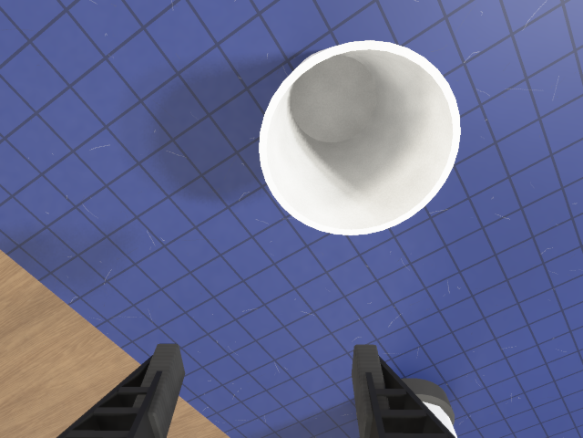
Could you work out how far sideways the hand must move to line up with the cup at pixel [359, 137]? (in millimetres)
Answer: 47 millimetres right
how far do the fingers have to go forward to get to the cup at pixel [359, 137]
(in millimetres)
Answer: 157 millimetres
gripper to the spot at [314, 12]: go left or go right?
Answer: Right
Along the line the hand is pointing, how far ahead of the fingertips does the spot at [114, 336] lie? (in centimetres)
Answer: 15.3 centimetres
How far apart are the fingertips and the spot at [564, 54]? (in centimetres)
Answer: 24.6 centimetres
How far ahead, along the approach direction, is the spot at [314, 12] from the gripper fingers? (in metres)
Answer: 0.166 metres
